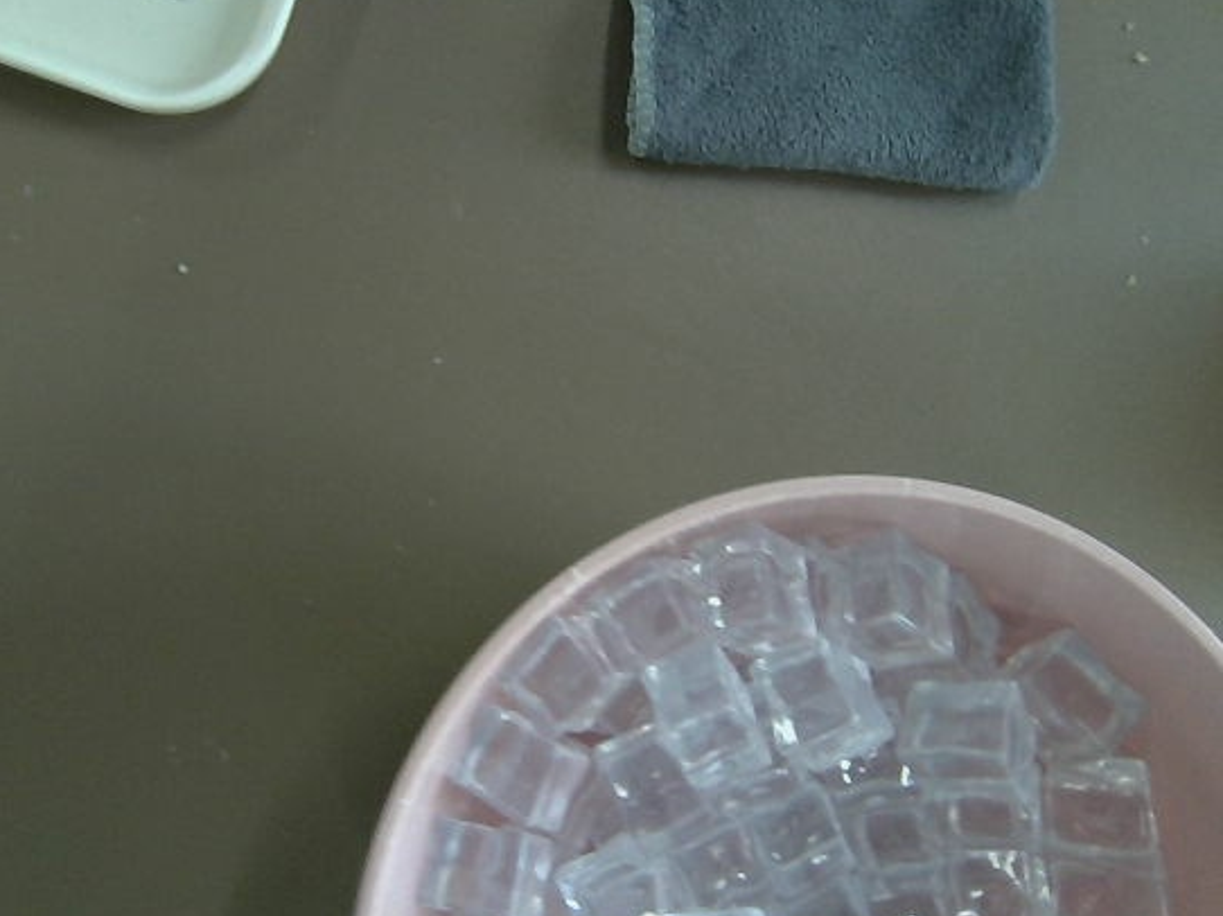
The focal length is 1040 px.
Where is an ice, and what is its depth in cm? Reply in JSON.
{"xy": [529, 774], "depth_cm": 24.2}
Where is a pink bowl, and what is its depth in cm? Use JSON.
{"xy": [1039, 571], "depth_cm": 22.3}
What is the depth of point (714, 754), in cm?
24.0
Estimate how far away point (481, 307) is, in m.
0.30
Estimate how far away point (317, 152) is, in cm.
29.8
